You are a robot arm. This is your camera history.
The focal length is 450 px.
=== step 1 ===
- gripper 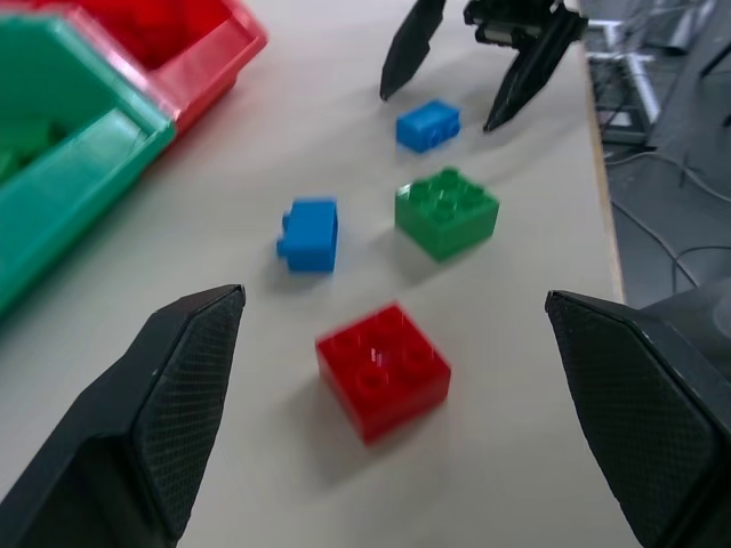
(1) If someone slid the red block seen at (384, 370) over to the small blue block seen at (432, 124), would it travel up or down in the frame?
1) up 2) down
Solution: 1
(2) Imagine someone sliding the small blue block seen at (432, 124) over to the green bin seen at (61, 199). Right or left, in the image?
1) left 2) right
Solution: 1
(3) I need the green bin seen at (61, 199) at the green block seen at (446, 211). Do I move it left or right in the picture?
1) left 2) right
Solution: 2
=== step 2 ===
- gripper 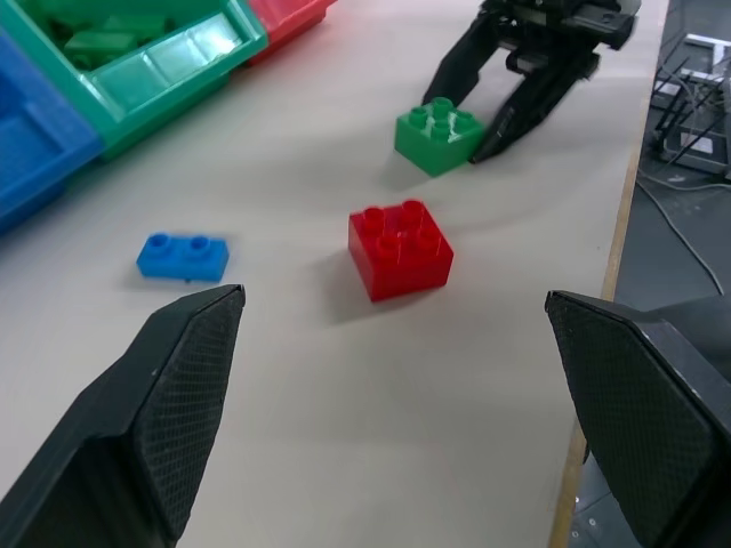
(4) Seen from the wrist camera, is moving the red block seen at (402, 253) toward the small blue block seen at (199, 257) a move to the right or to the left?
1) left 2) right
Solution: 1
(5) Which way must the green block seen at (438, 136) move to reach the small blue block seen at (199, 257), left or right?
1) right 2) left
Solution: 2
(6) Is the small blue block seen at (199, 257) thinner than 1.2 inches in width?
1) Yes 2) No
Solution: 1
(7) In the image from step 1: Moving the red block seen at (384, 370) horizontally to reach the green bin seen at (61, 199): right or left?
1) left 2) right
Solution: 1
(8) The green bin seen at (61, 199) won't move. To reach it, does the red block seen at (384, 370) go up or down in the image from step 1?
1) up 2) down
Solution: 1
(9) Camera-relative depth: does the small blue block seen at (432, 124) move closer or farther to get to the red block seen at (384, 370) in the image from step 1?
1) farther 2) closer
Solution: 2
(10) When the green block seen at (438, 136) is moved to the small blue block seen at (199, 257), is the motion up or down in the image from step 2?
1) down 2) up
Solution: 1
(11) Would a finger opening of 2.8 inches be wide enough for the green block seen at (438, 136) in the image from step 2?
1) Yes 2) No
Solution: 1
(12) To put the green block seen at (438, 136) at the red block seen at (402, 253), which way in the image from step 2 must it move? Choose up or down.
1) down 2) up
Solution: 1
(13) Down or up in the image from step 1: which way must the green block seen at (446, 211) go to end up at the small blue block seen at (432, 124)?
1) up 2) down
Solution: 1
